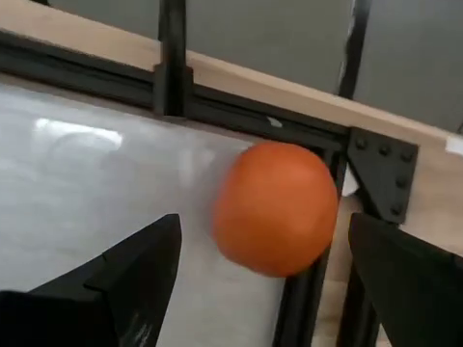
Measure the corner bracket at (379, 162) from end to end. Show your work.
True size ≈ 5.3 cm
Endpoints: (371, 206), (385, 136)
Apparent size = √((385 − 371)² + (206 − 136)²) = 71 px
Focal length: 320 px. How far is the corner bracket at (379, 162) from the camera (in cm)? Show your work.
Distance = focal length × true size / apparent size = 320 × 5.3 / 71 = 23.9 cm
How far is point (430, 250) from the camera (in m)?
0.076
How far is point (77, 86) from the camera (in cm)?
18.5
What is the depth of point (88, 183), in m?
0.196
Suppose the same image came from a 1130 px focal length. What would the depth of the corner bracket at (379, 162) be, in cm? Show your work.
Distance = focal length × true size / apparent size = 1130 × 5.3 / 71 = 84.4 cm
